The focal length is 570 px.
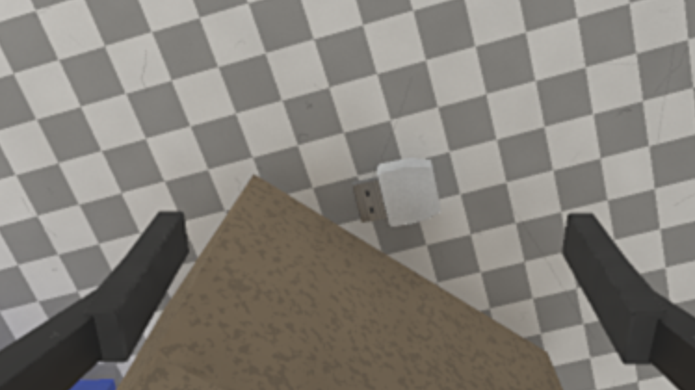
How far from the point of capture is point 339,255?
18.1 centimetres

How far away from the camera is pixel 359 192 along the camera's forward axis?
0.186 m

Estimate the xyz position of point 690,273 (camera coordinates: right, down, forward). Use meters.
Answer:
(0.121, 0.028, 0.199)

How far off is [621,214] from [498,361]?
0.064 metres

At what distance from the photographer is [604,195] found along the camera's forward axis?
189mm

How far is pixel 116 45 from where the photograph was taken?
176 mm

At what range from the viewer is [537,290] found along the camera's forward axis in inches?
8.07

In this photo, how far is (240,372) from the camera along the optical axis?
11.9 centimetres

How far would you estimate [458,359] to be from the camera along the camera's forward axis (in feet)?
0.567

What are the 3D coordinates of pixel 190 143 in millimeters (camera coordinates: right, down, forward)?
(-51, -17, 189)

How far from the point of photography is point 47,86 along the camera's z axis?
0.183 m
